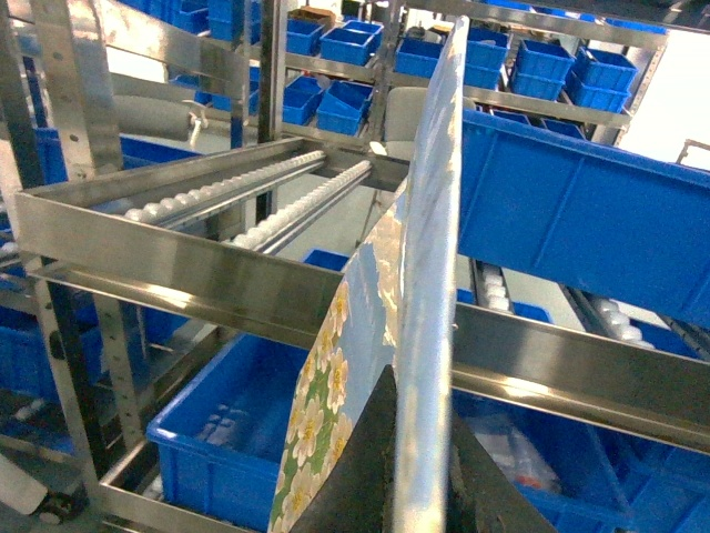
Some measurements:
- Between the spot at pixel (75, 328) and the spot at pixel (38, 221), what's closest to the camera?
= spot at pixel (38, 221)
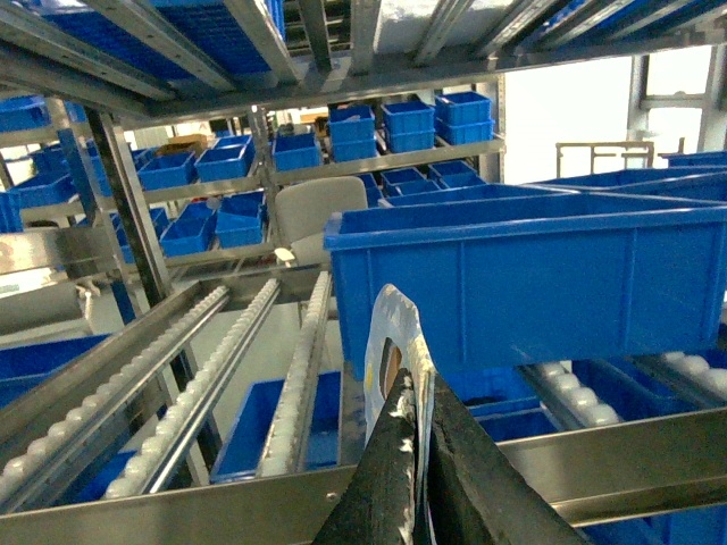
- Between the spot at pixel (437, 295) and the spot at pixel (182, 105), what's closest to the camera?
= spot at pixel (437, 295)
